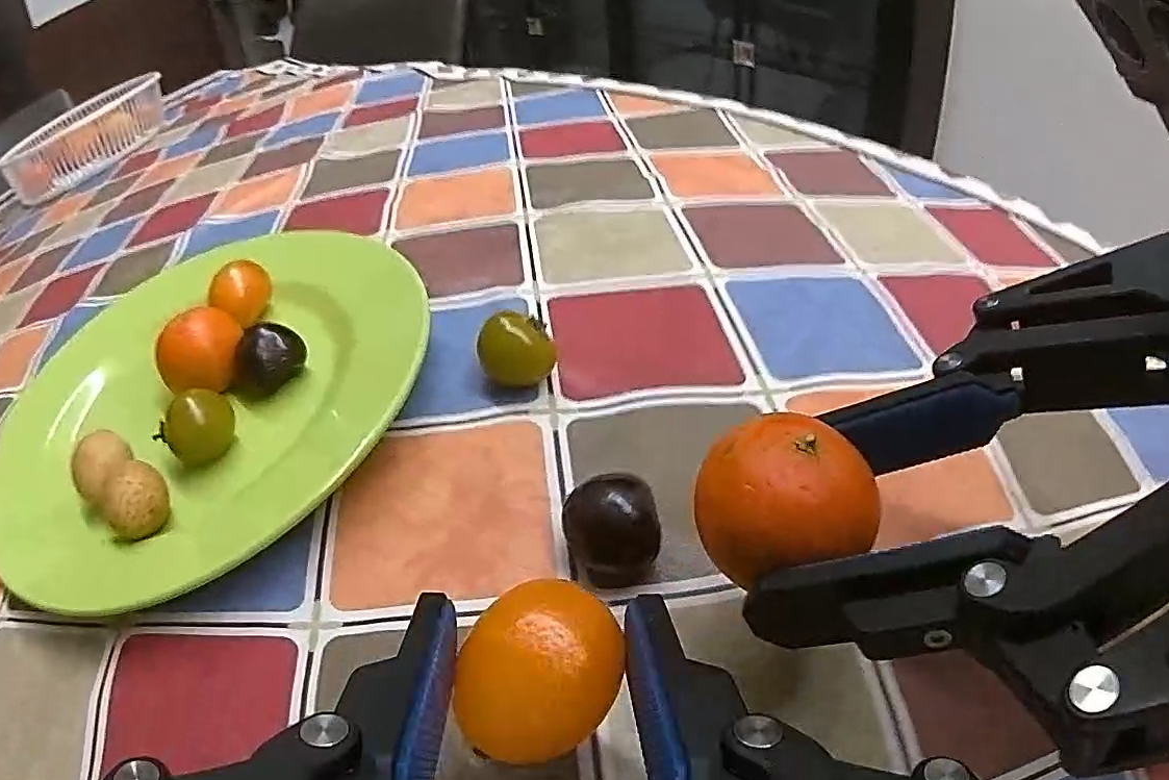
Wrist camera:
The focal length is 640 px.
Which side should I shove the white basket at (92, 133) from, left or right, so it slides out of the frame across the closer side edge?

Right.

If you set aside whichever of the green fruit at (514, 350) and the orange at (537, 670) is farther from the camera, is the orange at (537, 670) what remains?

Yes.

Sorting the image centre and the white basket at (92, 133) by x descending, which comes first, the centre or the object?

The centre.

Is it true that the orange at (537, 670) is closer to the camera than the green fruit at (514, 350)?

Yes.

